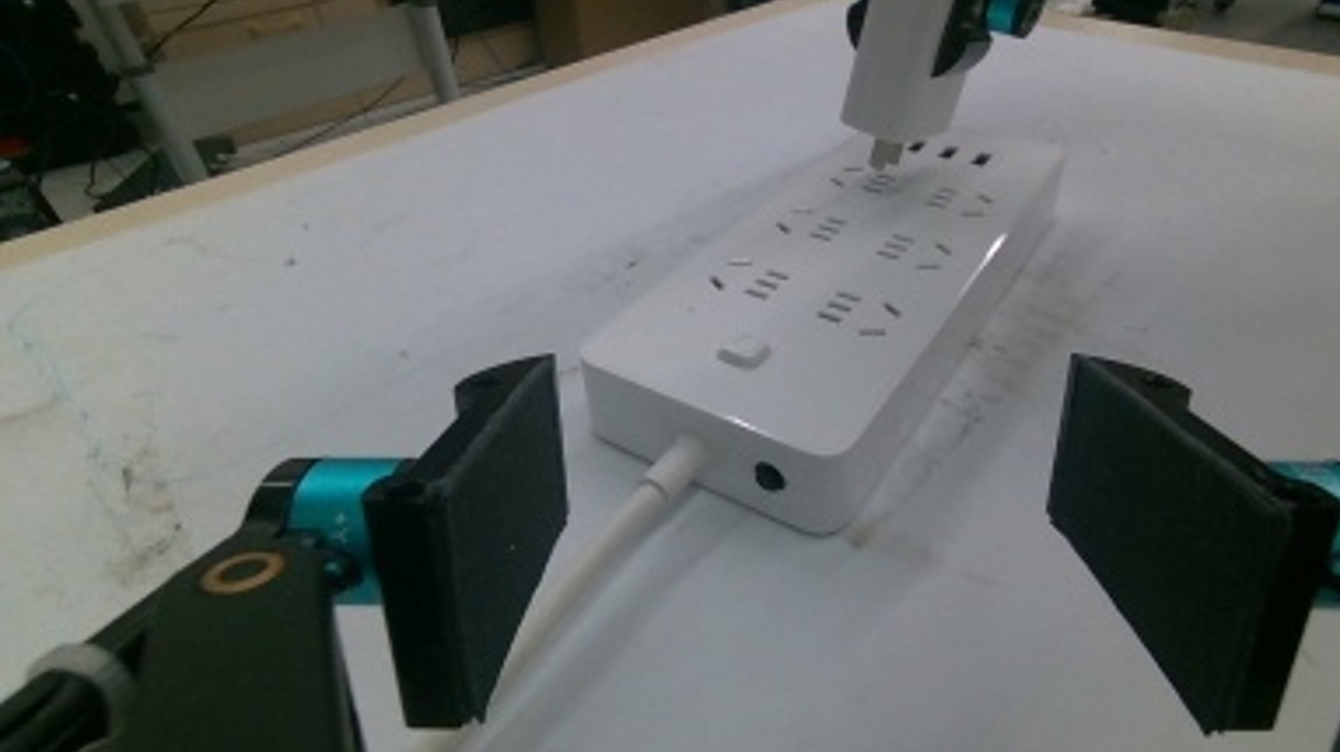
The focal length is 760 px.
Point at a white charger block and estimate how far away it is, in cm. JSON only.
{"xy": [785, 355], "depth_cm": 21.2}
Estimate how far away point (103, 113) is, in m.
1.96
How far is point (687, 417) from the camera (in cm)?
20.1
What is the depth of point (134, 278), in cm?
31.9
